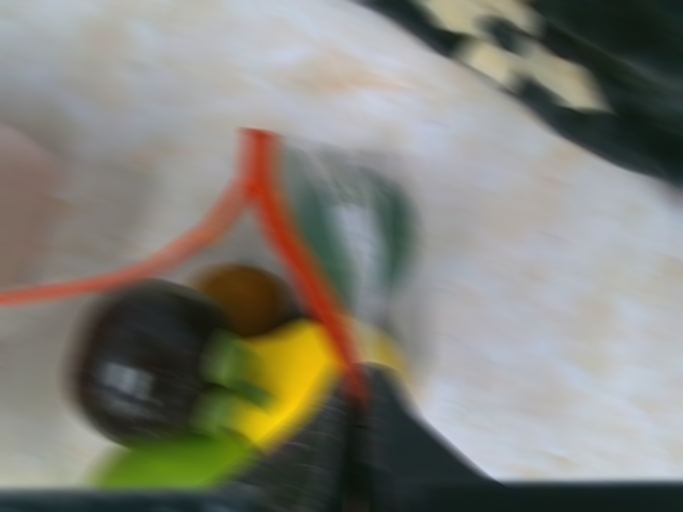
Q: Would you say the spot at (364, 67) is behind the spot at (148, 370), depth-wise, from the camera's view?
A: Yes
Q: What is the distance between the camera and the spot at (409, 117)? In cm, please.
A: Approx. 38.6 centimeters
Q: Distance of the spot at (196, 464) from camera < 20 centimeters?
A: No
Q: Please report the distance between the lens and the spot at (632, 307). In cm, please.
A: Approx. 39.6 centimeters
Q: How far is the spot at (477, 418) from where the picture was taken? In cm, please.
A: Approx. 38.2 centimeters
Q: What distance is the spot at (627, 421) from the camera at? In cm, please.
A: Approx. 39.2 centimeters
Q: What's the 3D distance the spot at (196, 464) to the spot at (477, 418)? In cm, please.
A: Approx. 20.7 centimeters
